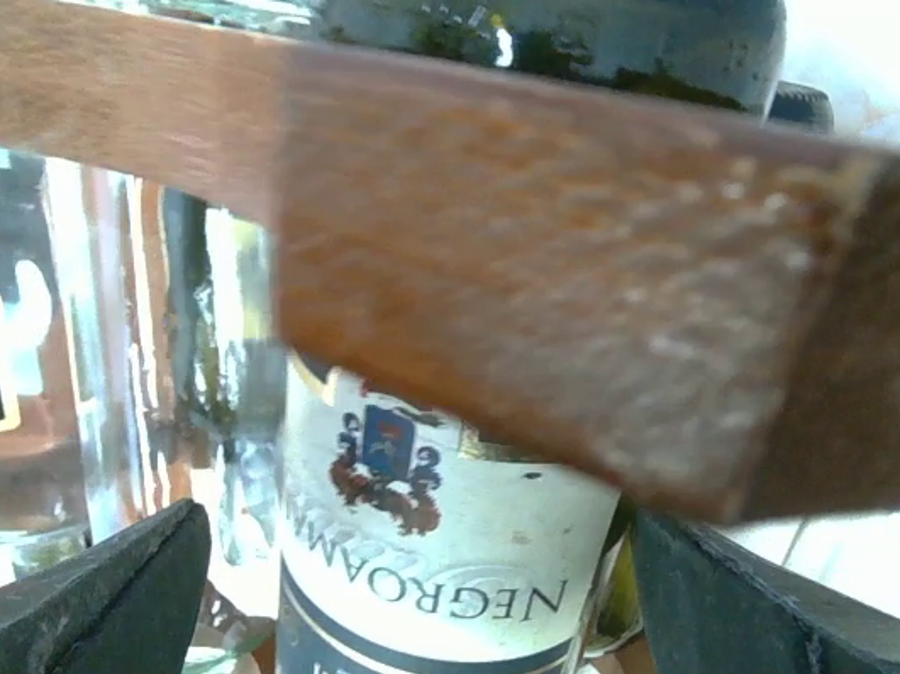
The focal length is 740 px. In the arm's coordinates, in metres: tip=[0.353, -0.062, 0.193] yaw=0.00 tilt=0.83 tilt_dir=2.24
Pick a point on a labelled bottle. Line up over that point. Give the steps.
Labelled bottle: at (441, 532)
Where the gripper would land: (420, 512)
Offset right in the picture ≈ 0.017 m
Offset up in the picture ≈ 0.007 m (as if seen from straight overhead; perspective puts the point's pixel below the landing spot)
Picture right, in the arm's axes = (cos(yaw), sin(yaw)) = (cos(0.00), sin(0.00)) = (1.000, 0.000)
Picture up, in the arm's axes = (-sin(yaw), cos(yaw)) = (0.000, 1.000)
Move = offset right * picture right + offset up * picture up = 0.017 * (1.000, 0.000) + 0.007 * (0.000, 1.000) = (0.017, 0.007) m
Goal = tip + move = (0.353, -0.062) + (0.017, 0.007) = (0.370, -0.055) m
Length of the move = sqrt(0.017^2 + 0.007^2) = 0.018 m
Lined up before moving (within 0.02 m)? 0.018 < 0.02, so yes
